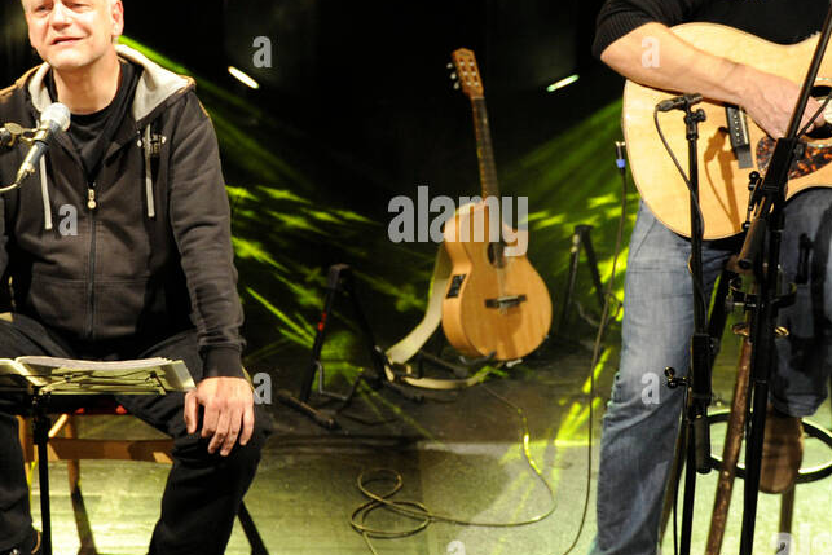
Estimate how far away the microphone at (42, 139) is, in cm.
267.8
